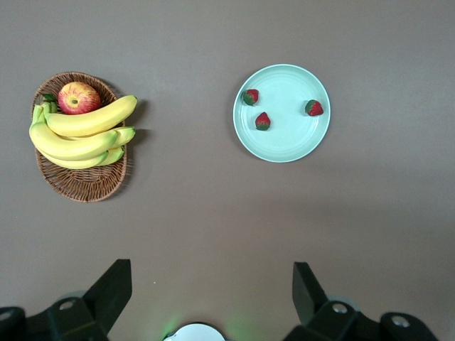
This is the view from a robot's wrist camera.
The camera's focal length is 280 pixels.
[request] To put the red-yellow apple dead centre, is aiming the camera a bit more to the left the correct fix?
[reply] yes
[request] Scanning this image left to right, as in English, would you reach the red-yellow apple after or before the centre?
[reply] before
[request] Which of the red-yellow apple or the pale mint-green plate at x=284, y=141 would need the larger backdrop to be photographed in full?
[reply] the pale mint-green plate
